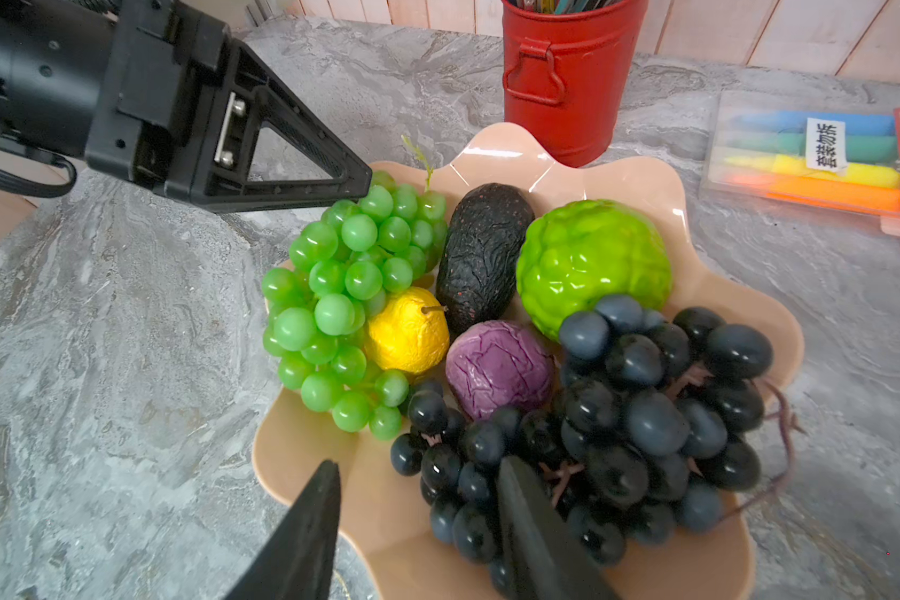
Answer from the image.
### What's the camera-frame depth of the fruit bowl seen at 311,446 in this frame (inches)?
7.1 in

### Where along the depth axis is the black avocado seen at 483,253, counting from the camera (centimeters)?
20.4 cm

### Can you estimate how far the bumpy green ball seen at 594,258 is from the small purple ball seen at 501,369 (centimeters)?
6.3 cm

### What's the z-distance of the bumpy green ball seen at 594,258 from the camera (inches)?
6.2 in

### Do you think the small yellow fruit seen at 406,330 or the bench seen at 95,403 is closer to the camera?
The small yellow fruit

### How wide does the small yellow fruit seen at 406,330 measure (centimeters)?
4.5 cm

